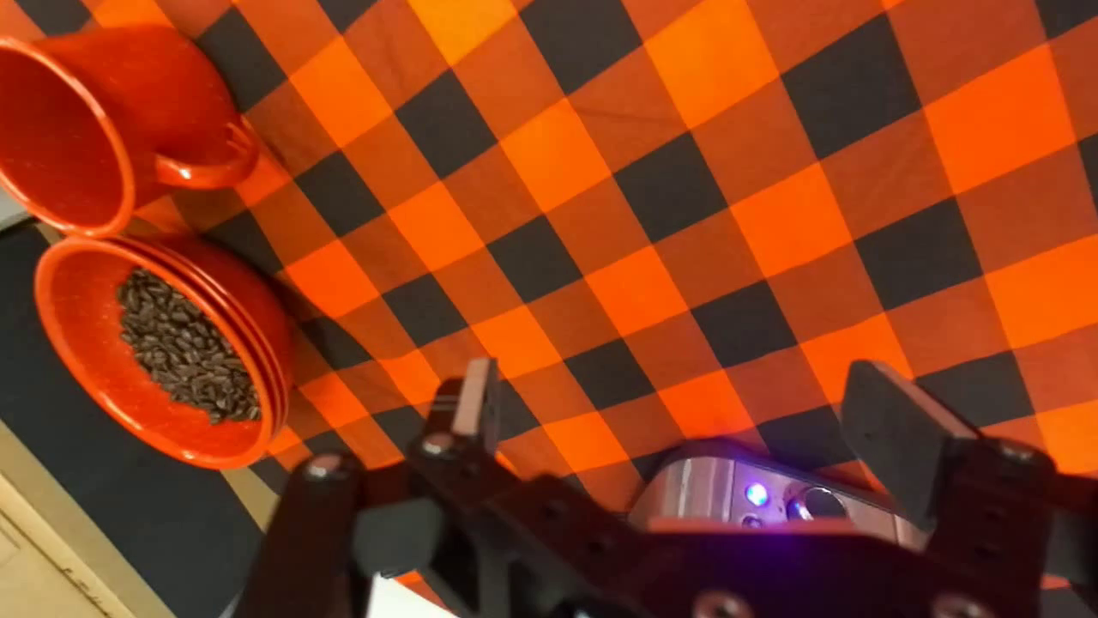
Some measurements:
<question>What's the z-distance of the red mug at (171, 102) from the camera? In cm, please.</question>
<answer>29.8 centimeters</answer>
<question>closer to camera: the light at (756, 493) or the red bowl at (63, 317)?</question>
<answer>The light</answer>
<question>Is the red bowl at (63, 317) more than 10 centimeters wide, edge to edge?</question>
<answer>Yes</answer>
<question>What is the Euclidean distance between the light at (756, 493) and the red bowl at (63, 317)? In cm, please.</question>
<answer>41.9 centimeters</answer>
